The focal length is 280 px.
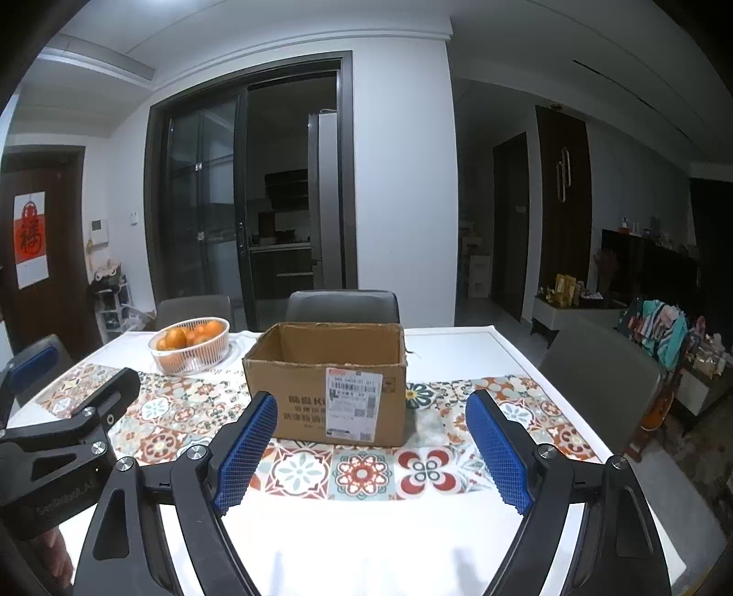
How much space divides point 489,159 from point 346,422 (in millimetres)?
3804

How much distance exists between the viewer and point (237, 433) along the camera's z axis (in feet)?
0.283

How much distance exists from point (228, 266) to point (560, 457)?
196.9 centimetres

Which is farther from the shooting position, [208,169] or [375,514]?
[208,169]

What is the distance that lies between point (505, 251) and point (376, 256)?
2.271m

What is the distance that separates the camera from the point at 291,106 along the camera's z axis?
82.19 inches

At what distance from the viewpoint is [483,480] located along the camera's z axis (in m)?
0.319

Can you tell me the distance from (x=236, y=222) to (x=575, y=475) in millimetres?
1883

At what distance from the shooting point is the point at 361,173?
141.0 centimetres

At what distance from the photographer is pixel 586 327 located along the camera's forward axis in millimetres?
522

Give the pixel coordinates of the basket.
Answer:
(190, 346)

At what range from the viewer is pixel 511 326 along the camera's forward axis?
104.86 inches

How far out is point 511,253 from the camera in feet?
9.600

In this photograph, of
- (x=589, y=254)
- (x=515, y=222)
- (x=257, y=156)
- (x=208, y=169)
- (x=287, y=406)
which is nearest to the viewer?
(x=287, y=406)

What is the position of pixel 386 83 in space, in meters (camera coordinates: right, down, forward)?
(0.091, -1.334, 1.219)

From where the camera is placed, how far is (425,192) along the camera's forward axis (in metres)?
1.441

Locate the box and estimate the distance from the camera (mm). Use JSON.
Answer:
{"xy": [328, 381], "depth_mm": 359}

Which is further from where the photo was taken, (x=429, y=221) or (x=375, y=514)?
(x=429, y=221)

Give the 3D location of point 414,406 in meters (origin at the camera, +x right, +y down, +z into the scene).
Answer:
(0.081, 0.166, 0.495)
